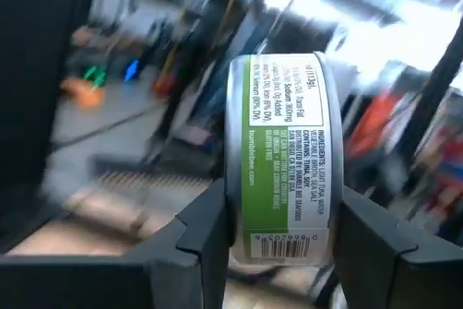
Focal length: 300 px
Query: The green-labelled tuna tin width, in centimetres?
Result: 3.3 centimetres.
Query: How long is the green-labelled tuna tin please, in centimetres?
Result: 6.9 centimetres.
